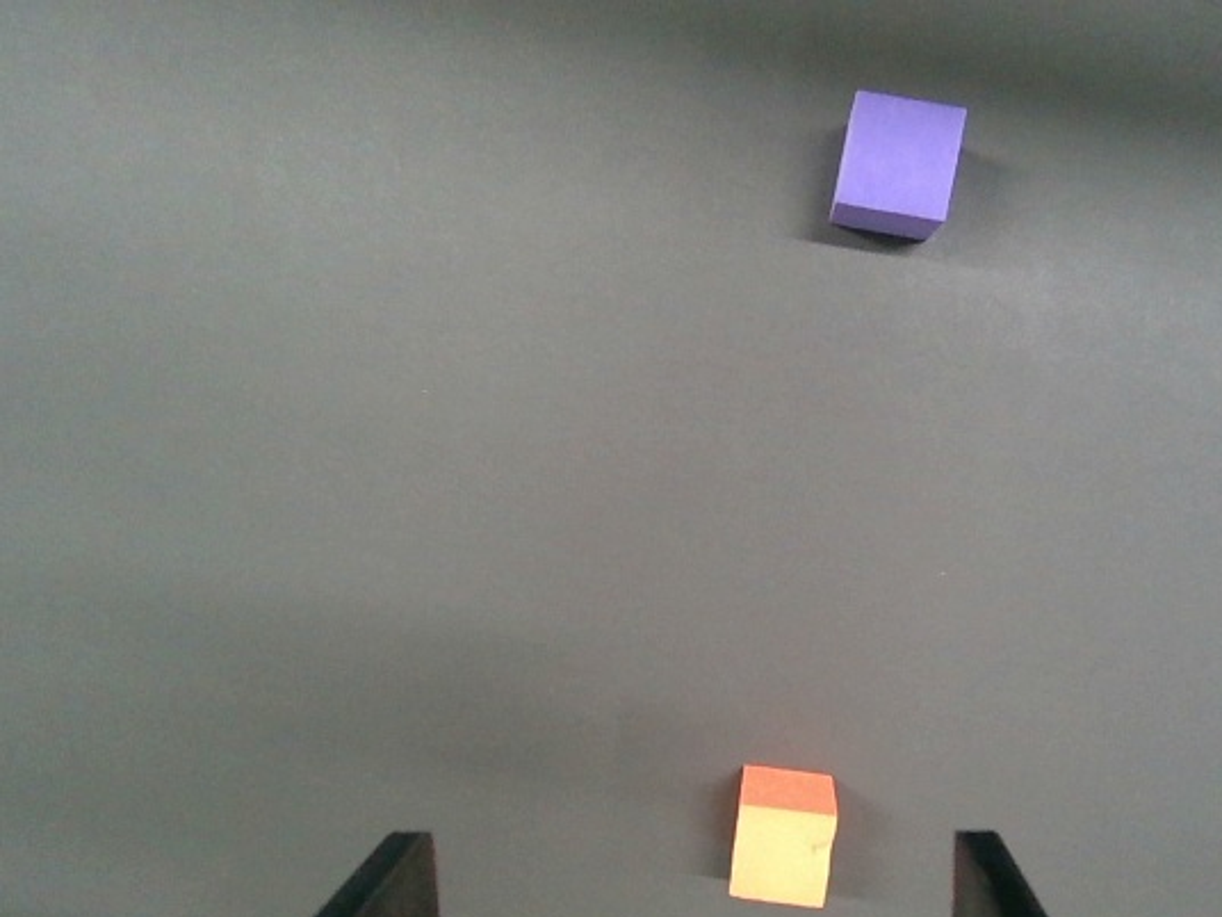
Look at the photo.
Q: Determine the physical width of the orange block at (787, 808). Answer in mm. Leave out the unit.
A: 57
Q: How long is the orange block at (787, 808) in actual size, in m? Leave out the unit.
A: 0.081
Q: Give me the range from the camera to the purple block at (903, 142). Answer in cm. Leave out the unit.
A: 47.3
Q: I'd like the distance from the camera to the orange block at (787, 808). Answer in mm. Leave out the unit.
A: 539
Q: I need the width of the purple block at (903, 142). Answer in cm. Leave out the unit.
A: 6.1
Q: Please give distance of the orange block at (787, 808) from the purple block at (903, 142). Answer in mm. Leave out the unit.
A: 388
